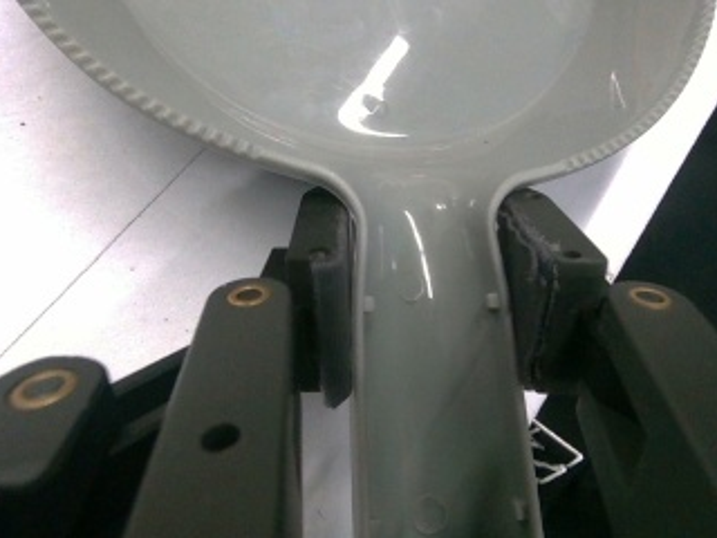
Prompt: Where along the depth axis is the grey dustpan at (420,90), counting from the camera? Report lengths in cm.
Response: Roughly 11.7 centimeters.

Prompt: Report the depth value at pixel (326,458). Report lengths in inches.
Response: Roughly 4.1 inches.

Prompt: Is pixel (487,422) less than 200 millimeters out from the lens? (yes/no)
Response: Yes.

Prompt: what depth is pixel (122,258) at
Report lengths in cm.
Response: Roughly 11.0 centimeters.

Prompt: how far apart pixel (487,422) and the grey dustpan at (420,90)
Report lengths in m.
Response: Roughly 0.078 meters.

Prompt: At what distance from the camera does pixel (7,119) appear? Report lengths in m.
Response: Roughly 0.112 meters.

